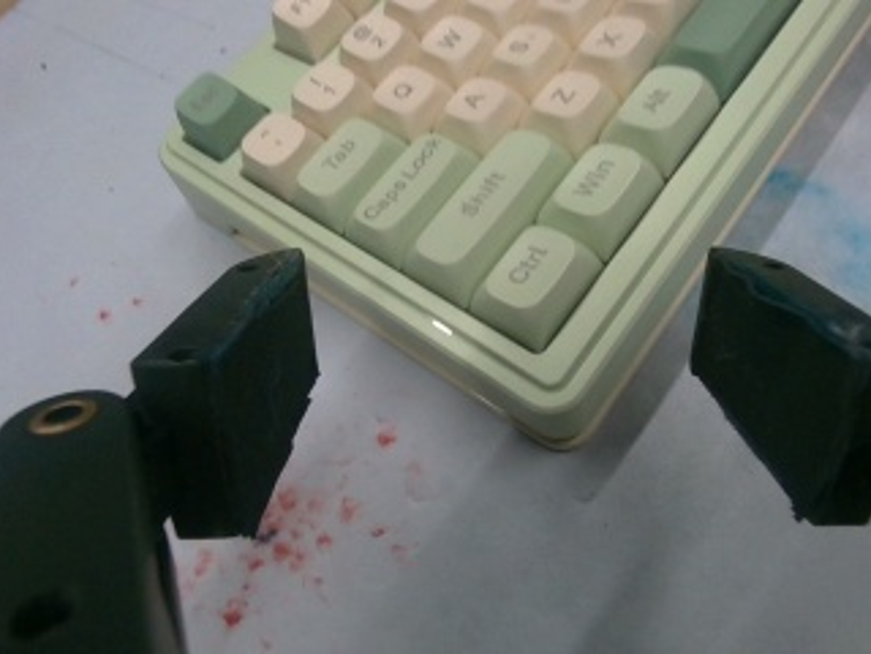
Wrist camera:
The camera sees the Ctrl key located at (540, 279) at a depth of 11cm.
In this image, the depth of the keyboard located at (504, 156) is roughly 13cm.
